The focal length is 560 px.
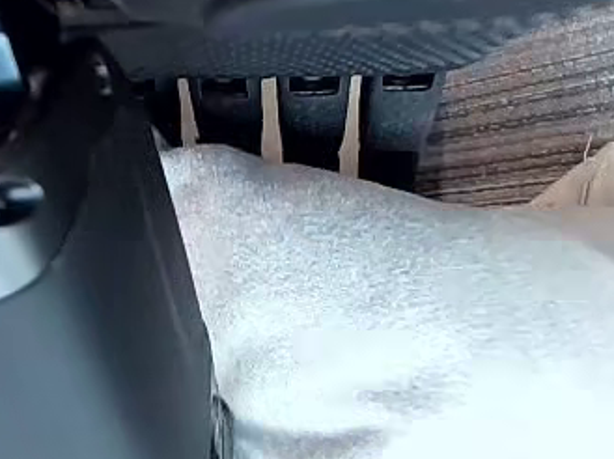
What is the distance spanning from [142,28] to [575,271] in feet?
0.325

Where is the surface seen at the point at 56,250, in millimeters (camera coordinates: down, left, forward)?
(2, 21, 46)

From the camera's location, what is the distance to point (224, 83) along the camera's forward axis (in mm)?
107

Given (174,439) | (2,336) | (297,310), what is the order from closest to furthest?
(2,336), (174,439), (297,310)

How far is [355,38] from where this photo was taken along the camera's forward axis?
7.2cm

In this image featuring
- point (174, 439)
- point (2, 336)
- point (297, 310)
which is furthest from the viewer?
point (297, 310)

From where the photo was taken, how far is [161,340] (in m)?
0.065

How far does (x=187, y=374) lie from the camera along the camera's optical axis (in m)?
0.075

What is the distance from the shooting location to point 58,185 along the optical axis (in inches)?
1.84

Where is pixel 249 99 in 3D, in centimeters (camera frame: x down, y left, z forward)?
(-2.5, 1.1, 11.0)

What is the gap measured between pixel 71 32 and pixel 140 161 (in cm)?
1.6

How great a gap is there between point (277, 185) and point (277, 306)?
0.024 metres

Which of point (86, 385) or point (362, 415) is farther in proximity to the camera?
point (362, 415)

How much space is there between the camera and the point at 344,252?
11.2 cm

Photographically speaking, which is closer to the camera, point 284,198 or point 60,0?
point 60,0

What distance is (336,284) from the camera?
0.363 feet

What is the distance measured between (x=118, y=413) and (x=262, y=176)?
64mm

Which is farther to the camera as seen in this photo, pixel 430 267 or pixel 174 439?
pixel 430 267

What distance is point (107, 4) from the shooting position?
0.057 m

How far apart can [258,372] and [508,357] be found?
48 millimetres

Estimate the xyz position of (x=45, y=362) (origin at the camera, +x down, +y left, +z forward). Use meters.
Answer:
(0.012, 0.024, 0.050)

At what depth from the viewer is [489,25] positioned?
0.221ft

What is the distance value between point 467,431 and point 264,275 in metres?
0.049
